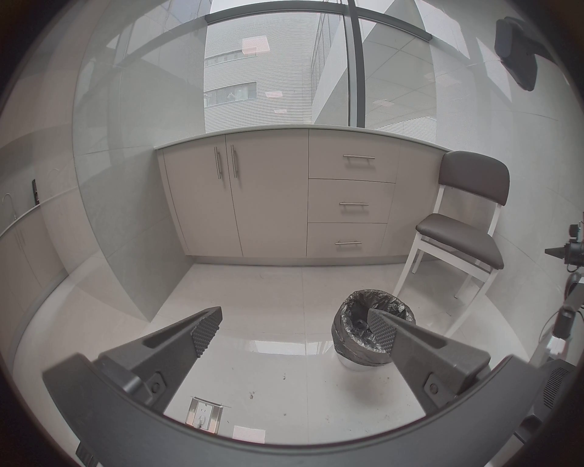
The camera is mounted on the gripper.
Query: So how far away from us is the spot at pixel (251, 298) in this picture (m)? Number only.
Result: 0.784
Query: So how far away from us is the spot at pixel (165, 271) in this picture (m)? Number only.
Result: 0.738
Query: So how far away from us is the spot at pixel (190, 278) in this picture (m)? Number only.
Result: 0.892
